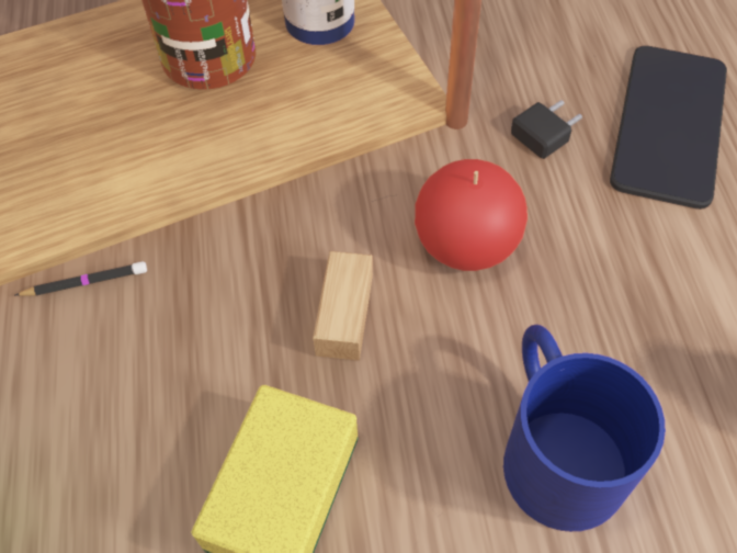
depth difference (the spot at column 157, row 235 farther than the sponge at column 278, row 477) = 0.134 m.
farther from viewpoint the block at column 343, row 306 vs the phone at column 670, row 127 = The phone.
farther item, the spot at column 47, row 503 vs the spot at column 158, row 221 = The spot at column 158, row 221.
the pencil at column 84, row 280 observed depth = 0.580 m.
measured depth of the spot at column 237, row 45 = 0.639 m.
camera depth of the spot at column 56, row 166 = 0.628 m.
